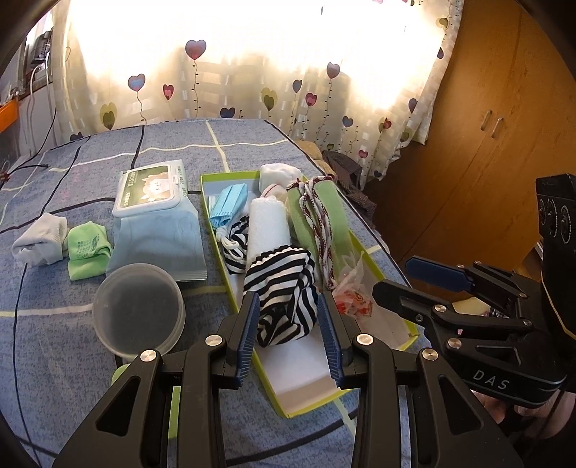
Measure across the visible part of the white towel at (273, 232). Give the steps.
Physical size ≈ 4.0 cm
Opposite edges: (248, 231), (289, 233)
Size in the image = sqrt((289 - 248)^2 + (233 - 231)^2) = 41 px
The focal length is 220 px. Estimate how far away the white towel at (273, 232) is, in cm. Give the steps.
Depth = focal length * physical size / size in the image = 220 * 4.0 / 41 = 21.5 cm
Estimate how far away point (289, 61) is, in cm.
48.5
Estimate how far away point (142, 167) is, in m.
0.209
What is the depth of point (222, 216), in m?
0.212
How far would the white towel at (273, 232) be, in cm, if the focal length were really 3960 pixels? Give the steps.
Depth = focal length * physical size / size in the image = 3960 * 4.0 / 41 = 386.3 cm
